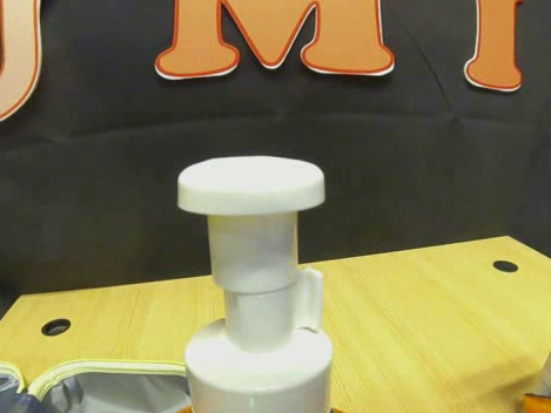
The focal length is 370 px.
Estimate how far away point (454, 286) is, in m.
0.624
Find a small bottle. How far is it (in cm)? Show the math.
Location: (259, 356)
Edges: (184, 351), (330, 346)
Span in the image = √((330 - 184)² + (351 - 346)²) = 146 px
Actual span ≈ 4.3 cm
Distance from the camera = focal length · actual span / span in the image = 370 · 4.3 / 146 = 10.9 cm
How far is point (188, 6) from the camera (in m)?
0.431
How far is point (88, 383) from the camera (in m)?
0.391
